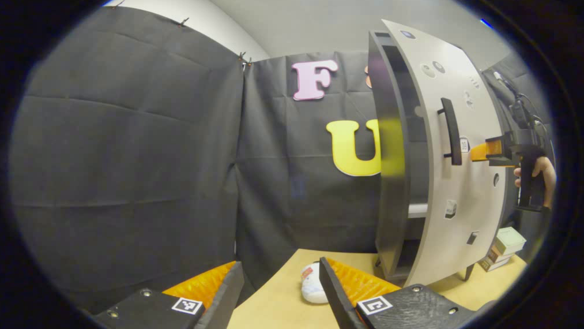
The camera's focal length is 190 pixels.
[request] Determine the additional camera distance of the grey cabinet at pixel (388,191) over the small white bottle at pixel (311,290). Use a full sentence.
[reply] The grey cabinet at pixel (388,191) is more remote from the camera than the small white bottle at pixel (311,290) by 14.4 cm.
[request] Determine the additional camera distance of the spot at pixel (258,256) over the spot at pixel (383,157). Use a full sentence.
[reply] The spot at pixel (258,256) is more remote from the camera than the spot at pixel (383,157) by 35.0 cm.
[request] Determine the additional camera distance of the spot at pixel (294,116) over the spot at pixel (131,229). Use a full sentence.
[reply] The spot at pixel (294,116) is more remote from the camera than the spot at pixel (131,229) by 59.3 cm.
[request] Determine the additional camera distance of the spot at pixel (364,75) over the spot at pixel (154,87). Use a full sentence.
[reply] The spot at pixel (364,75) is more remote from the camera than the spot at pixel (154,87) by 41.2 cm.
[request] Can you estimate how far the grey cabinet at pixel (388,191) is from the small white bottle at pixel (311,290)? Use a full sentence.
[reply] The segment joining the small white bottle at pixel (311,290) and the grey cabinet at pixel (388,191) has a length of 44.3 cm.
